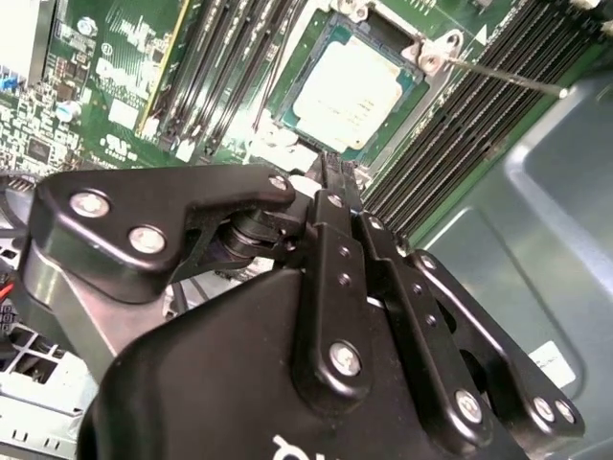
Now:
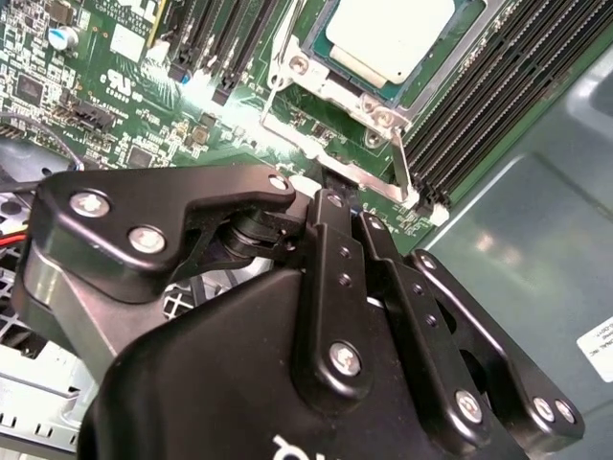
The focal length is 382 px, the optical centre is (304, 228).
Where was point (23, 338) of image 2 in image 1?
[33, 364]
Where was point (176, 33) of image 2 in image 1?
[165, 108]
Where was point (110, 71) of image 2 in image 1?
[109, 135]
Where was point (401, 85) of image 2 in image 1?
[361, 150]
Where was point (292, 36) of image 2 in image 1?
[265, 110]
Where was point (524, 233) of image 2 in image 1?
[464, 280]
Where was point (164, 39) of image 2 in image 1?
[154, 118]
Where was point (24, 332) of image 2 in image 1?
[33, 358]
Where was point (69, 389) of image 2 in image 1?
[74, 410]
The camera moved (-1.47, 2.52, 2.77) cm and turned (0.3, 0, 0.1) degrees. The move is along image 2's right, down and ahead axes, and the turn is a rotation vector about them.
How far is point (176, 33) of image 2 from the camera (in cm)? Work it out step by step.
Same point in image 1: (165, 108)
Lens distortion: small
Corrected for the turn = (165, 108) rotated by (-0.3, 0, -0.1) degrees = (165, 110)
Parallax in y = 110 − 33 = 77 px
Pixels from centre = 110 − 228 = -118 px
Depth = (focal length × move down − pixels from centre × move ahead) / parallax = (382 × 2.52 − (-118) × 2.77) / 77 = (962.64 − (-326.86)) / 77 = 1289.5 / 77 = 16.7 cm
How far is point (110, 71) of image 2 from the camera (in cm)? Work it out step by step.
Same point in image 1: (109, 135)
Lens distortion: small
Corrected for the turn = (109, 135) rotated by (-0.3, 0, -0.1) degrees = (109, 137)
Parallax in y = 137 − 71 = 66 px
Pixels from centre = 137 − 228 = -91 px
Depth = (focal length × move down − pixels from centre × move ahead) / parallax = (382 × 2.52 − (-91) × 2.77) / 66 = (962.64 − (-252.07)) / 66 = 1214.71 / 66 = 18.4 cm
